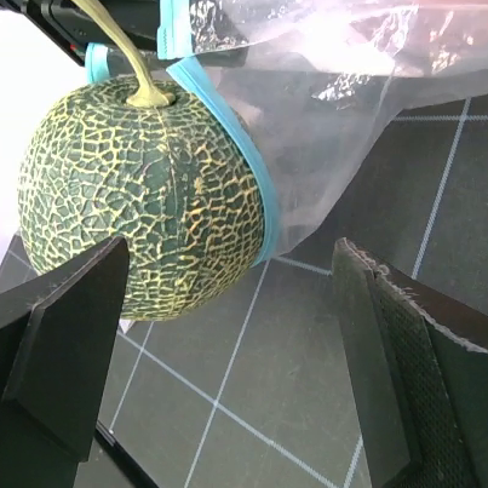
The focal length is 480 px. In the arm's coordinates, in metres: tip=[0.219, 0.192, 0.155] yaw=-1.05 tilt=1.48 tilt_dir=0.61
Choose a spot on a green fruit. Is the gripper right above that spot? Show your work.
Green fruit: pixel (158, 178)
Where the gripper would land: (433, 345)
Error right in the image ~ -0.029 m
Error up in the image ~ 0.038 m
Image right, in the arm's axes = (cos(yaw), sin(yaw)) = (cos(-1.05), sin(-1.05)) = (0.498, -0.867)
Image up, in the arm's axes = (-sin(yaw), cos(yaw)) = (0.867, 0.498)
Move = error right * image right + error up * image up = -0.029 * (0.498, -0.867) + 0.038 * (0.867, 0.498) = (0.019, 0.044) m
Goal = tip + move = (0.219, 0.192) + (0.019, 0.044) = (0.238, 0.236) m
Distance to move = sqrt(0.019**2 + 0.044**2) = 0.048 m
Lined up (within 0.02 m)? 0.048 >= 0.02, so no
